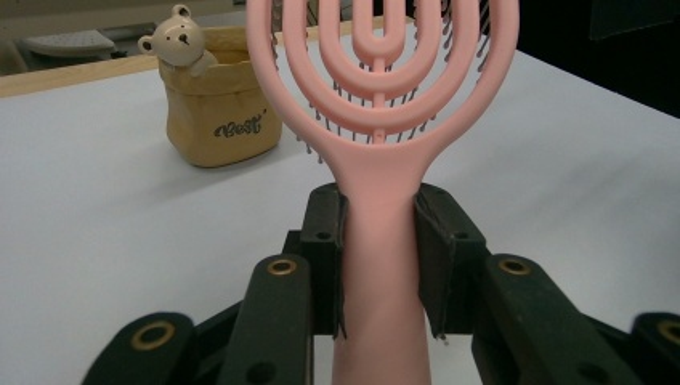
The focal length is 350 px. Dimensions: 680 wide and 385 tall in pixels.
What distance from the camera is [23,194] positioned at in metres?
0.23

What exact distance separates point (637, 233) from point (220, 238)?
28.1cm

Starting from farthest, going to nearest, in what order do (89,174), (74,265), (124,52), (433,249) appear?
(124,52) > (89,174) > (74,265) > (433,249)

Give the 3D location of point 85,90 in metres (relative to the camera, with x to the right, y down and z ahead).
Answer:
(-0.241, -0.097, 0.326)

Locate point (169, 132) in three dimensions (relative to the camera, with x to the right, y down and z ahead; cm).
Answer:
(-12.4, -4.4, 25.0)

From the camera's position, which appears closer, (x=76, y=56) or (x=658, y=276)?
(x=658, y=276)

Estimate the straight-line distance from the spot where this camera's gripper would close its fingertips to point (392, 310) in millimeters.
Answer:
40

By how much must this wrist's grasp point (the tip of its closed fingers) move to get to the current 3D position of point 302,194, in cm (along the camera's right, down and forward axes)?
(-3.6, -0.6, 13.2)

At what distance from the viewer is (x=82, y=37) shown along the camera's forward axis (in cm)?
154.0

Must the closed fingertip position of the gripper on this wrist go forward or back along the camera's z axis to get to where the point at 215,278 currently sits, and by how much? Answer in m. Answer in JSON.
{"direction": "forward", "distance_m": 0.080}

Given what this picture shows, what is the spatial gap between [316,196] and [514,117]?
31.7 centimetres

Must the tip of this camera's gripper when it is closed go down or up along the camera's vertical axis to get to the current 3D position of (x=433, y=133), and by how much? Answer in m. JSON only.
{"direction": "up", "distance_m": 0.022}

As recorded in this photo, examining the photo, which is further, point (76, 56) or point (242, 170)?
point (76, 56)

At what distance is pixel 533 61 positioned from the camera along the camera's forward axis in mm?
445

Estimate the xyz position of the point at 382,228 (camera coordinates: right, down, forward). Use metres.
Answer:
(0.010, 0.009, 0.083)

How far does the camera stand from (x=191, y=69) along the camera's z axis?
0.20 metres

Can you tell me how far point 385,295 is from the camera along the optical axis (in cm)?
8.0

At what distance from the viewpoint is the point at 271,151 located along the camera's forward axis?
278mm

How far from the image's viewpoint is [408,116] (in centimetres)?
8.4

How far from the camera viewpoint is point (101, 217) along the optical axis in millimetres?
219

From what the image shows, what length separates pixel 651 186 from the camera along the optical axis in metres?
0.28

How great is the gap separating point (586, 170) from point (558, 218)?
7.4 centimetres

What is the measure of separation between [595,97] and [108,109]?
0.50 meters

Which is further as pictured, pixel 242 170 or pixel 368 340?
pixel 242 170

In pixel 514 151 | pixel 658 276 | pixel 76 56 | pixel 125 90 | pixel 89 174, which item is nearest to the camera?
pixel 658 276

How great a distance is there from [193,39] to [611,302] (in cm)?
28.2

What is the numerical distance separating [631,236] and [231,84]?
28.6 centimetres
